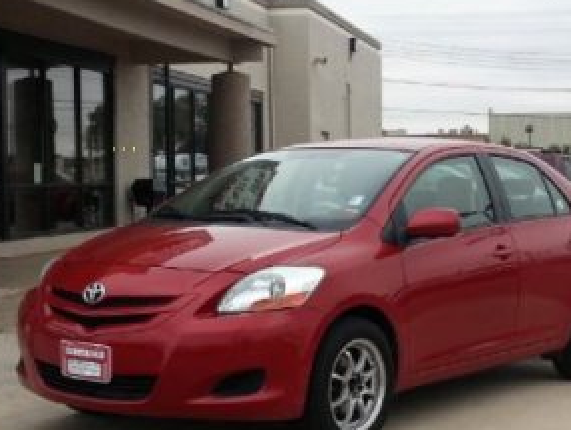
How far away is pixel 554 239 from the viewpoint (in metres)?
6.88

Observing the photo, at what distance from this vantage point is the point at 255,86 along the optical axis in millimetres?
28017

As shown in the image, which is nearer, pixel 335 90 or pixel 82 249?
pixel 82 249

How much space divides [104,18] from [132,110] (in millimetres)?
4999

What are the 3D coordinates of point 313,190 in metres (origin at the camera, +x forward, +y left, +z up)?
(6.24, -0.15, 0.14)

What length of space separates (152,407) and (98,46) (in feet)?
49.2

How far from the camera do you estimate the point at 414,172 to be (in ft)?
20.5

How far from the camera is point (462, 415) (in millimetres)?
6297

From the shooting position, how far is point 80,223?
1939cm

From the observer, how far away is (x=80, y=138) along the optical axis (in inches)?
753

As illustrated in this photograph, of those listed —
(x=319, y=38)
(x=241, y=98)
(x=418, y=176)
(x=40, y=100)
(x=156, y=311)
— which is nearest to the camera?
(x=156, y=311)

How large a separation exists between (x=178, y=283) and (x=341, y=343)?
0.81 metres

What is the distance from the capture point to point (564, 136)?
65.2 metres

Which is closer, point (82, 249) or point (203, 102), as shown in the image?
point (82, 249)

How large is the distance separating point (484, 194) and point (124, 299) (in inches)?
95.0

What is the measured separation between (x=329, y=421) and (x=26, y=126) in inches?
512

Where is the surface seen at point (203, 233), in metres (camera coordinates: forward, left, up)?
(5.82, 0.41, -0.10)

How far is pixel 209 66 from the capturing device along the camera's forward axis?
25114mm

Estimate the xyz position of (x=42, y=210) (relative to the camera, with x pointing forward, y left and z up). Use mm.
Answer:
(18148, 3811, 76)

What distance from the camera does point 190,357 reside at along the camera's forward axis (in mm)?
5051

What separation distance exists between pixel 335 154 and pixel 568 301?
5.73 feet

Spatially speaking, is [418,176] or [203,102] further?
[203,102]

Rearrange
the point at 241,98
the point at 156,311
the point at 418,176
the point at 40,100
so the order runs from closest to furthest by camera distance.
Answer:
the point at 156,311
the point at 418,176
the point at 40,100
the point at 241,98
